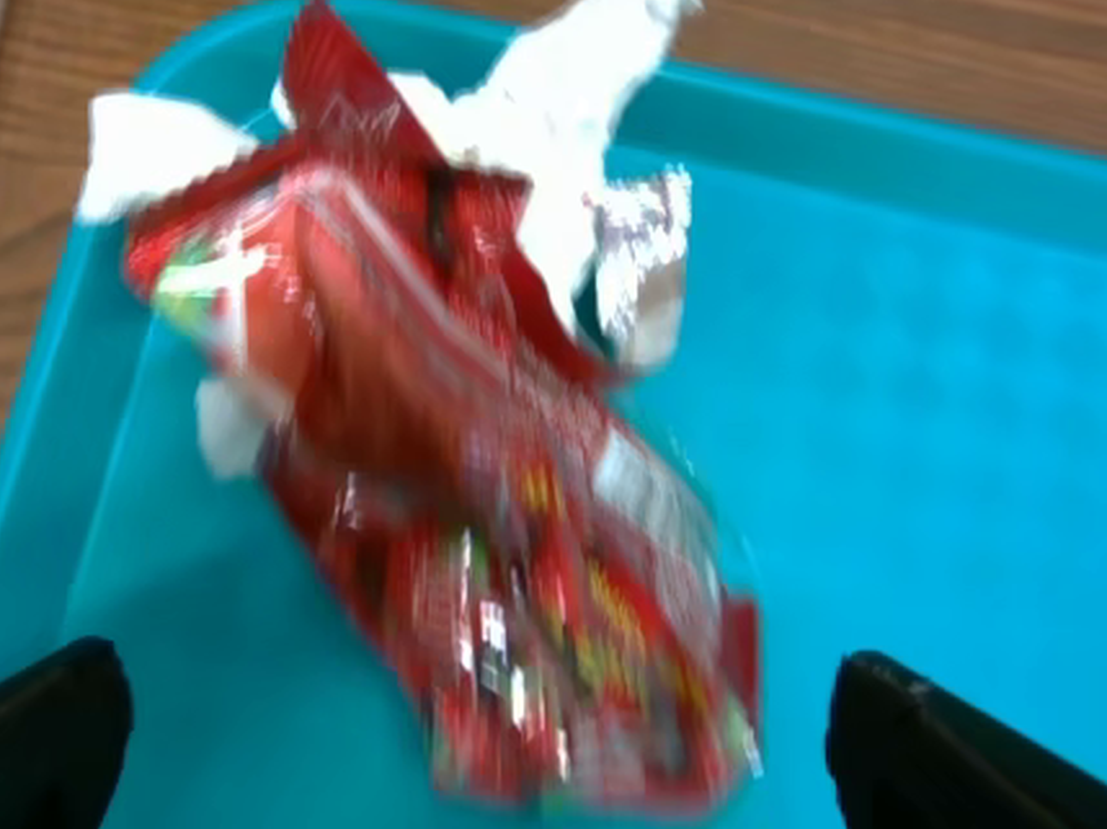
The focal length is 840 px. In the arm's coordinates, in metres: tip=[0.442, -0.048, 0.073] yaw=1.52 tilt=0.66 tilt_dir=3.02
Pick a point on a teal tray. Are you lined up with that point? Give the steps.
Teal tray: pixel (976, 396)
Spot straight below the gripper: (457, 630)
Error right in the picture ≈ 0.114 m
Error up in the picture ≈ 0.050 m
Picture right, in the arm's axes = (cos(yaw), sin(yaw)) = (cos(1.52), sin(1.52)) = (0.051, 0.999)
Picture up, in the arm's axes = (-sin(yaw), cos(yaw)) = (-0.999, 0.051)
Move = error right * picture right + error up * picture up = 0.114 * (0.051, 0.999) + 0.050 * (-0.999, 0.051) = (-0.044, 0.116) m
New position = tip + move = (0.442, -0.048) + (-0.044, 0.116) = (0.398, 0.068) m
Length of the move = sqrt((-0.044)^2 + 0.116^2) = 0.124 m
Lined up (within 0.02 m)? 0.124 >= 0.02, so no
